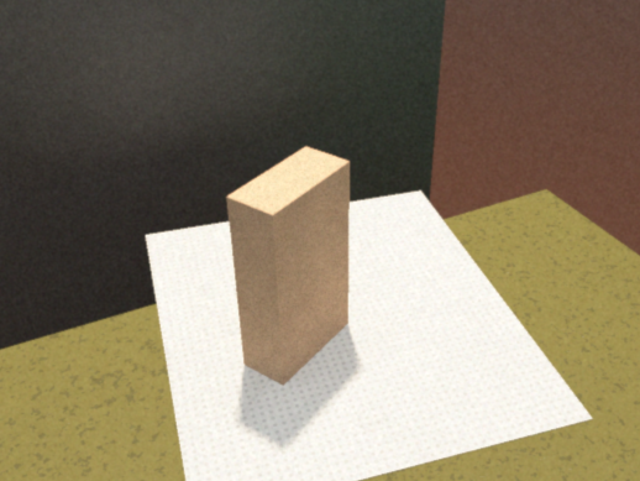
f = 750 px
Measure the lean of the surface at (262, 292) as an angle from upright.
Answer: 0 degrees
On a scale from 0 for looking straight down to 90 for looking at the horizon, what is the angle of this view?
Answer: 55 degrees
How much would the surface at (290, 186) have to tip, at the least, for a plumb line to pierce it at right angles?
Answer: 0 degrees
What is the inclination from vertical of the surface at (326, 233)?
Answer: 0 degrees
